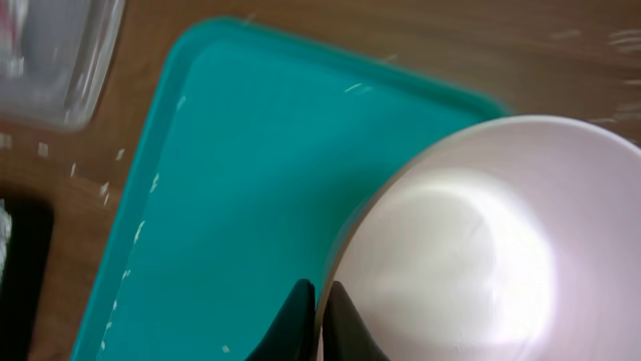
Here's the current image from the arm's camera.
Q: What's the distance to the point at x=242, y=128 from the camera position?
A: 28.0 centimeters
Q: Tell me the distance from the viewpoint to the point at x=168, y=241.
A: 28.7 centimeters
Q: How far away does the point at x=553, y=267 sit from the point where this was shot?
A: 13.5 centimeters
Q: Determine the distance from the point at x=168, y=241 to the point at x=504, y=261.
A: 26.0 centimeters
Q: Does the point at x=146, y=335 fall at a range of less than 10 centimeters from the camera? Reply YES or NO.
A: NO
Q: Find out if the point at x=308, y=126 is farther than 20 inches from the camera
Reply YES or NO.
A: NO
